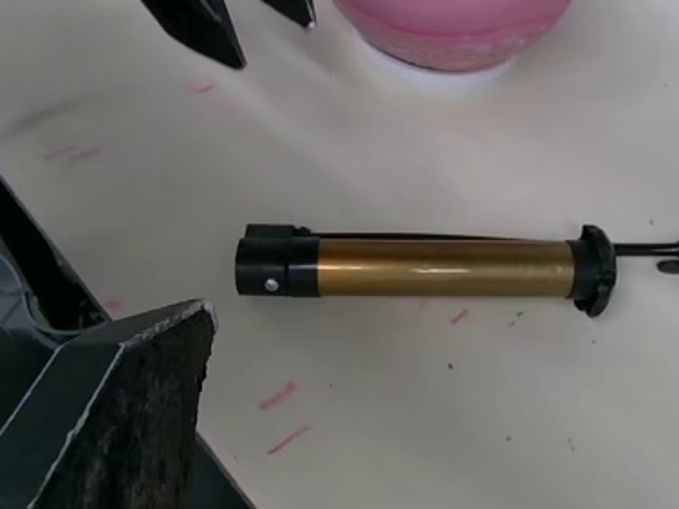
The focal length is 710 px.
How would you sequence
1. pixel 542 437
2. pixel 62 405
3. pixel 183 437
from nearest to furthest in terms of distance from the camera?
pixel 62 405 → pixel 183 437 → pixel 542 437

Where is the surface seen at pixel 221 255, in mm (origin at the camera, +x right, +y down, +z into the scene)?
(-60, 1, 363)

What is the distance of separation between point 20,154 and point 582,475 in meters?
0.341

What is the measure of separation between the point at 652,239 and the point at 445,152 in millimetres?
127

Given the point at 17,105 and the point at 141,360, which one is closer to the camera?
the point at 141,360

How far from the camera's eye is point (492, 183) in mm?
397

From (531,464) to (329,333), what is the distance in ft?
0.362

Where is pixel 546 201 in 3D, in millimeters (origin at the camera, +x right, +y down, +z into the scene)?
(117, -30, 388)

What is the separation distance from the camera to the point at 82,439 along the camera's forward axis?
0.064m

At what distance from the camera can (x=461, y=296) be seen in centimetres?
33.8

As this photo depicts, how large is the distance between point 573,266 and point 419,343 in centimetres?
8.2

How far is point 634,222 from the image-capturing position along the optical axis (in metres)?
0.379

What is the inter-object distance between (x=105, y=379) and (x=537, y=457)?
0.866ft

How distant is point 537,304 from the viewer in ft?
1.133

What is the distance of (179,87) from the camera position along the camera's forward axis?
44.1 centimetres

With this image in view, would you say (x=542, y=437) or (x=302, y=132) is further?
(x=302, y=132)

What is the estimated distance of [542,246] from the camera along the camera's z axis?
1.101 feet

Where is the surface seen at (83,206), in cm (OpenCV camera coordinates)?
(-13.5, -2.5, 38.2)

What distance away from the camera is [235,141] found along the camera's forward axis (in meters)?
0.414

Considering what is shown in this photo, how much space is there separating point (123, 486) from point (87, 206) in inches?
13.12

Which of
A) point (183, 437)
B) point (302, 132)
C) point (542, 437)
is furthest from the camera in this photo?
point (302, 132)

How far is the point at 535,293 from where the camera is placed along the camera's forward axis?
13.09 inches

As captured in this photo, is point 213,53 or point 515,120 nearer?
point 213,53
